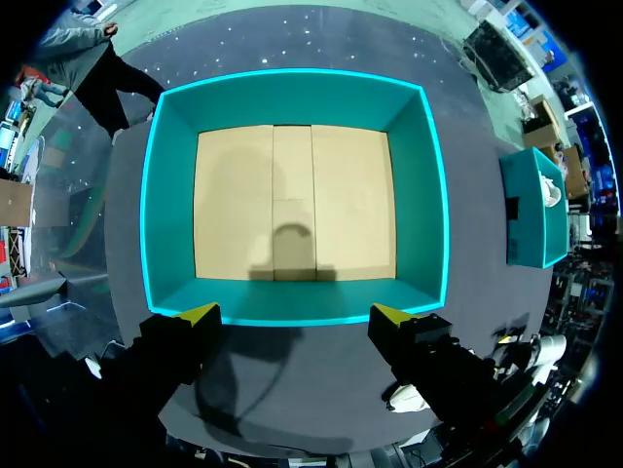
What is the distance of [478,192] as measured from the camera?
350mm

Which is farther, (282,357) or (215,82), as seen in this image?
(282,357)

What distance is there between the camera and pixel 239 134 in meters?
0.325

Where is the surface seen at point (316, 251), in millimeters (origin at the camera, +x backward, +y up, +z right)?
(-333, -29, 20)

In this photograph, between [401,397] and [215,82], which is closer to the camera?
[215,82]

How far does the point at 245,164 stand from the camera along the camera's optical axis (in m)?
0.327

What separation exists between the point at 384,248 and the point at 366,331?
16.1cm

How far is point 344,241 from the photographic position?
0.335 m

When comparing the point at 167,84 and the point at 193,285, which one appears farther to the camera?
the point at 167,84

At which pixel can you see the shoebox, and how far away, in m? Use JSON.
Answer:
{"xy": [293, 93], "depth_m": 0.241}

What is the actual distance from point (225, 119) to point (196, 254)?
239 mm

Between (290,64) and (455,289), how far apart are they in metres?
0.597

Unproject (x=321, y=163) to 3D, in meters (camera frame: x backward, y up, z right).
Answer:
(-0.332, 0.117, 0.029)

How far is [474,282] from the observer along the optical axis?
0.354 m

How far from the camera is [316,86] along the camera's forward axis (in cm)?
22.6

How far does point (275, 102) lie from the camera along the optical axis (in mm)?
263

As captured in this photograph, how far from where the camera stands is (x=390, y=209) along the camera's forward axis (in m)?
0.339

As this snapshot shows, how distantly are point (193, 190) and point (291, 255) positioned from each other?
0.210 metres
